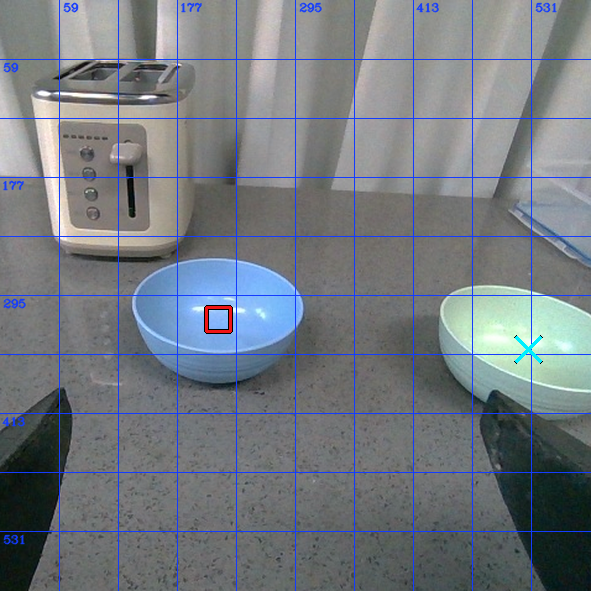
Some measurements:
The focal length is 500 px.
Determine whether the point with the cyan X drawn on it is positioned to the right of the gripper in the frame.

Yes.

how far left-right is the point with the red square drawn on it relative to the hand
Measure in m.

0.015 left

